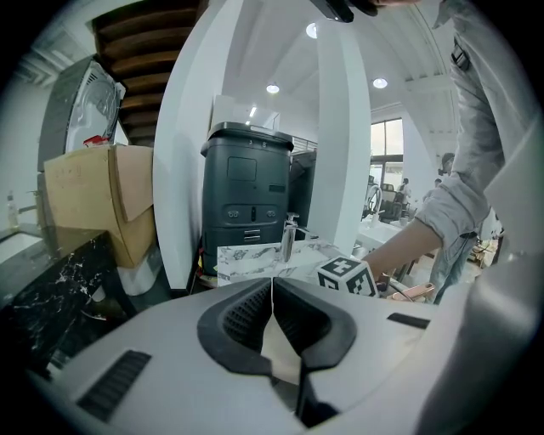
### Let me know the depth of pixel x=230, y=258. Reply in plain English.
The estimated depth of pixel x=230, y=258 from the camera is 40.8 cm.

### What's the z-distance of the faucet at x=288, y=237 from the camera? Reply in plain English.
Measured from the camera, the faucet at x=288, y=237 is 41.5 cm away.

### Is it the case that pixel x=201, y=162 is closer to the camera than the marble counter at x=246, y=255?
No.

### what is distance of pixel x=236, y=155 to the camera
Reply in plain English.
The z-distance from the camera to pixel x=236, y=155 is 64.7 cm.

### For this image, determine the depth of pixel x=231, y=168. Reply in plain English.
Measured from the camera, pixel x=231, y=168 is 65.3 cm away.

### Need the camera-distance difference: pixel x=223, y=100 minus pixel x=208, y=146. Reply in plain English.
With pixel x=208, y=146 set to zero depth, pixel x=223, y=100 sits at 70.5 cm.

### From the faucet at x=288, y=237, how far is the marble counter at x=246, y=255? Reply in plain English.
In the real scene, the faucet at x=288, y=237 and the marble counter at x=246, y=255 are separated by 15.6 cm, point to point.

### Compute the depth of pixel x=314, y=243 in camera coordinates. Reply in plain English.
Relative to the camera, pixel x=314, y=243 sits at a depth of 53.9 cm.

